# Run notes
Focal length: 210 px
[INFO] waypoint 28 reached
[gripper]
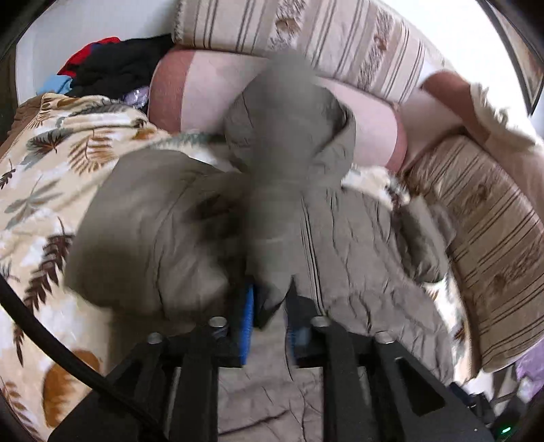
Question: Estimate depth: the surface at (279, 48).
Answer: 37.1 cm

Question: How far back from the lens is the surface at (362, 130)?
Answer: 51.4 cm

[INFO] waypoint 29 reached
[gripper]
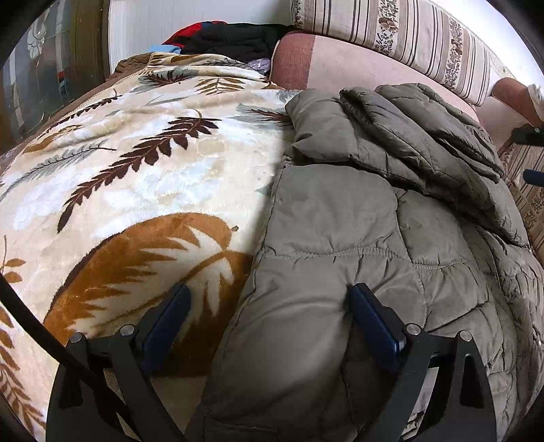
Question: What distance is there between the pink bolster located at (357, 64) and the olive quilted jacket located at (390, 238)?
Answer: 53.7 cm

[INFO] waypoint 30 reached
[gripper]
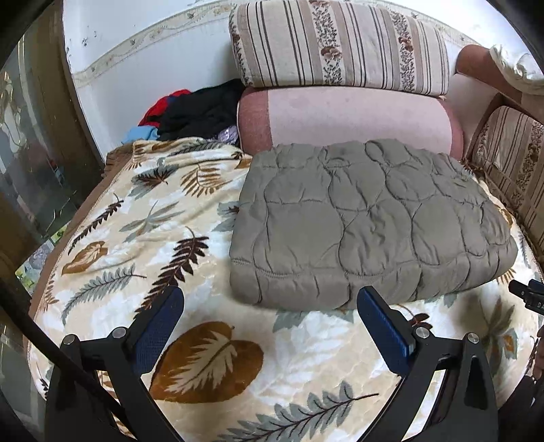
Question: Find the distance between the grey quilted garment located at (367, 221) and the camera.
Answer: 22.9 cm

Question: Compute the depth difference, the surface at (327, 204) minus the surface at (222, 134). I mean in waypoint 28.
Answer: -7.0 cm

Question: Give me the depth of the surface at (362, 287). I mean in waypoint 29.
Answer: 8.7 cm

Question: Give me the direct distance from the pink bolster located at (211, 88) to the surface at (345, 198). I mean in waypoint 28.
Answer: 38.2 cm

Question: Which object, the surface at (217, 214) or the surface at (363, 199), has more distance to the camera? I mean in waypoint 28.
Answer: the surface at (363, 199)

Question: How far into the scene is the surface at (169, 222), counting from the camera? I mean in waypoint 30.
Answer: 39.0 cm

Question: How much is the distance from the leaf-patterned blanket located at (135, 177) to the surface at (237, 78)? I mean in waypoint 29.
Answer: 38.2 cm

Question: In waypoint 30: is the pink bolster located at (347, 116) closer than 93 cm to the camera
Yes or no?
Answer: yes

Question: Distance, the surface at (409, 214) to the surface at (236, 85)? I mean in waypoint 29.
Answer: 42.1 cm

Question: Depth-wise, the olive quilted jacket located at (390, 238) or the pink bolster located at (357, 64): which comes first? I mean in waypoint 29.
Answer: the olive quilted jacket

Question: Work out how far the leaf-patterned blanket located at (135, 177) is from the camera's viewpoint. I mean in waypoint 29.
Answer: 15.9 cm

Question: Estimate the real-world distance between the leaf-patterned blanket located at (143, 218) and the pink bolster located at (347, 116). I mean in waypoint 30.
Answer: 60.6 cm

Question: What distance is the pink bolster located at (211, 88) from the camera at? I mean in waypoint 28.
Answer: 38.3 cm

